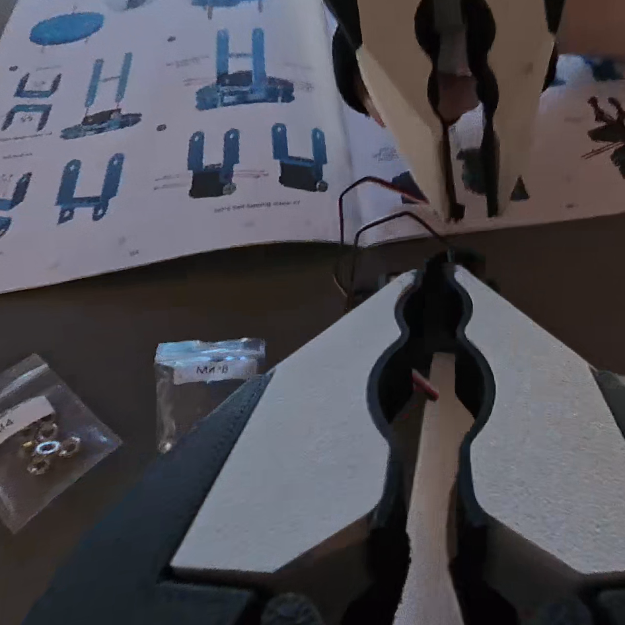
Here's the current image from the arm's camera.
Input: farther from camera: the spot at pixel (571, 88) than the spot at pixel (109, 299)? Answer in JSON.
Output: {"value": true}
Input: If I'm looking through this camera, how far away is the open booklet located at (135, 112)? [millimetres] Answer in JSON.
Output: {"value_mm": 327}
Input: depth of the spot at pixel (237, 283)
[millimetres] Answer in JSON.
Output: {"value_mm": 252}
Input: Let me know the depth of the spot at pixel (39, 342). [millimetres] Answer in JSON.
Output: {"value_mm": 251}
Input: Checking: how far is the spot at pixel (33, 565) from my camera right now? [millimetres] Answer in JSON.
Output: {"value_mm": 198}
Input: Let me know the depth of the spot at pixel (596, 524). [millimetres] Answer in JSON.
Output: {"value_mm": 62}
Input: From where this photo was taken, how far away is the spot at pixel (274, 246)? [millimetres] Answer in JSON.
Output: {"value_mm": 262}
